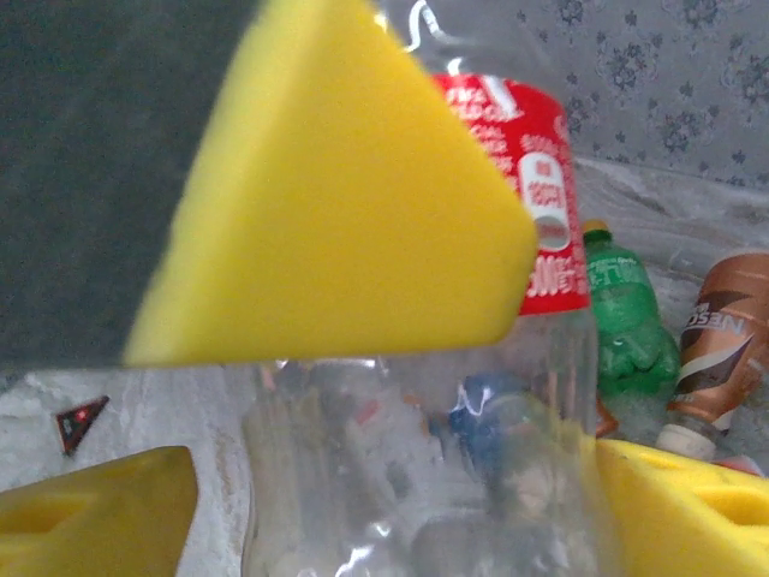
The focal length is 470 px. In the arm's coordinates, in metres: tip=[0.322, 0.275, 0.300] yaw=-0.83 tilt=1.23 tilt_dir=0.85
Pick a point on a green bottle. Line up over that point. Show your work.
Green bottle: at (639, 360)
Spot straight below the gripper: (391, 466)
Offset right in the picture ≈ 0.119 m
Offset up in the picture ≈ 0.150 m
Picture right, in the arm's axes = (cos(yaw), sin(yaw)) = (cos(-0.83), sin(-0.83)) = (0.675, -0.738)
Picture up, in the arm's axes = (-sin(yaw), cos(yaw)) = (0.738, 0.675)
Move = offset right * picture right + offset up * picture up = 0.119 * (0.675, -0.738) + 0.150 * (0.738, 0.675) = (0.191, 0.013) m
Goal = tip + move = (0.322, 0.275) + (0.191, 0.013) = (0.513, 0.288) m
Distance to move = sqrt(0.191^2 + 0.013^2) = 0.191 m
Lined up before the move (within 0.02 m)? 0.191 >= 0.02, so no
